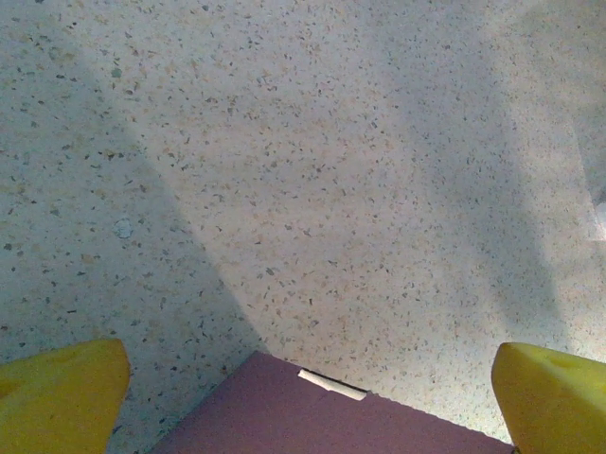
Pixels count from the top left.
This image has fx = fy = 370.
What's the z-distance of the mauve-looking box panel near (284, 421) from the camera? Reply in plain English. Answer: Estimated at 0.123 m.
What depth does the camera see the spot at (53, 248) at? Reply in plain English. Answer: That's 0.145 m.
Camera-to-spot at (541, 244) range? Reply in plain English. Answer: I'd estimate 0.334 m.
